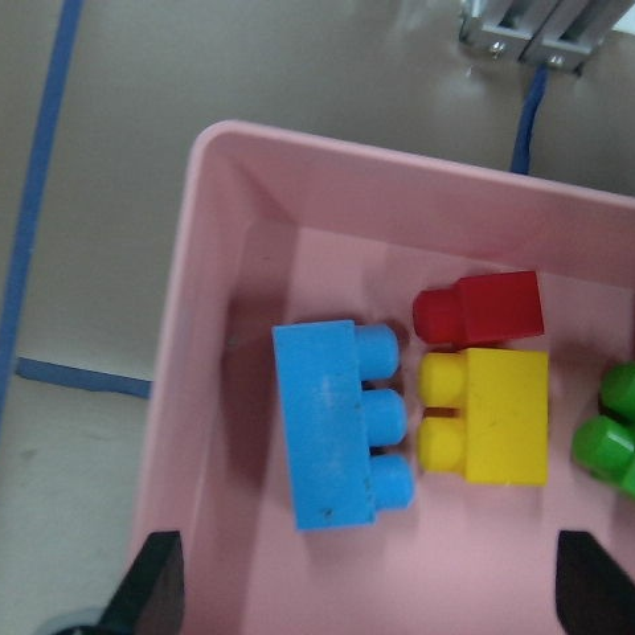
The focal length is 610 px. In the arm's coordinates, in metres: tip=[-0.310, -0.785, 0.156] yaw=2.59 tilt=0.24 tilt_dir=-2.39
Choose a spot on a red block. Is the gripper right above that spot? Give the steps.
Red block: pixel (495, 307)
Where the gripper would land: (339, 476)
Offset right in the image ≈ 0.078 m
Offset up in the image ≈ 0.078 m
Image right, in the arm's axes = (cos(yaw), sin(yaw)) = (cos(2.59), sin(2.59)) = (-0.852, 0.524)
Image up, in the arm's axes = (-sin(yaw), cos(yaw)) = (-0.524, -0.852)
Move = offset right × image right + offset up × image up = 0.078 × (-0.852, 0.524) + 0.078 × (-0.524, -0.852) = (-0.107, -0.026) m
New position = tip + move = (-0.310, -0.785) + (-0.107, -0.026) = (-0.417, -0.811) m
Length of the move = √((-0.107)² + (-0.026)²) = 0.110 m
Lined up (within 0.02 m)? 0.110 ≥ 0.02, so no
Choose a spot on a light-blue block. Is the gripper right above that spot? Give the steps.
Light-blue block: pixel (336, 420)
Where the gripper would land: (339, 476)
Offset right in the image ≈ 0.000 m
Offset up in the image ≈ 0.026 m
Image right, in the arm's axes = (cos(yaw), sin(yaw)) = (cos(2.59), sin(2.59)) = (-0.852, 0.524)
Image up, in the arm's axes = (-sin(yaw), cos(yaw)) = (-0.524, -0.852)
Move = offset right × image right + offset up × image up = 0.000 × (-0.852, 0.524) + 0.026 × (-0.524, -0.852) = (-0.014, -0.022) m
New position = tip + move = (-0.310, -0.785) + (-0.014, -0.022) = (-0.324, -0.807) m
Length of the move = √((-0.014)² + (-0.022)²) = 0.026 m
Lined up (within 0.02 m)? 0.026 ≥ 0.02, so no
